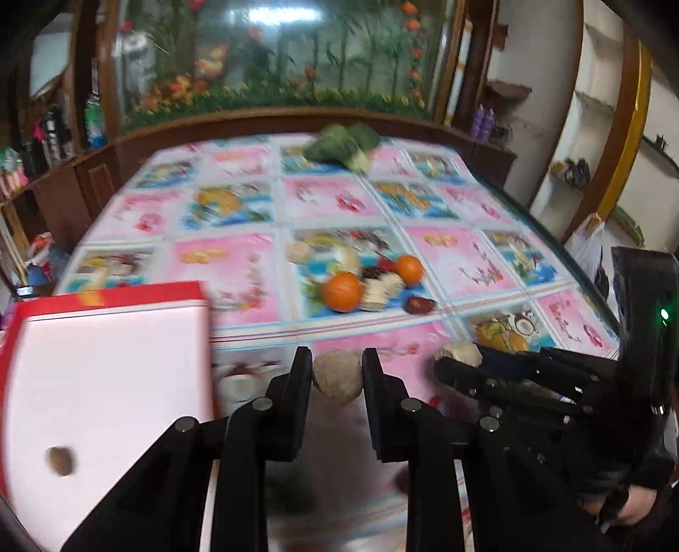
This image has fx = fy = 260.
Q1. From the camera's point of view, which is nearer: the point at (194, 116) or the point at (345, 88)?
A1. The point at (194, 116)

Q2. From the camera's point of view, which is nearer: the point at (125, 330) or the point at (461, 426)?
A2. The point at (461, 426)

Q3. From the camera's point of view, which is nearer: the point at (405, 71) or the point at (377, 299)?
A3. The point at (377, 299)

Q4. Please report the distance between the lens and the point at (346, 298). A rough figure will do.
A4. 206 mm

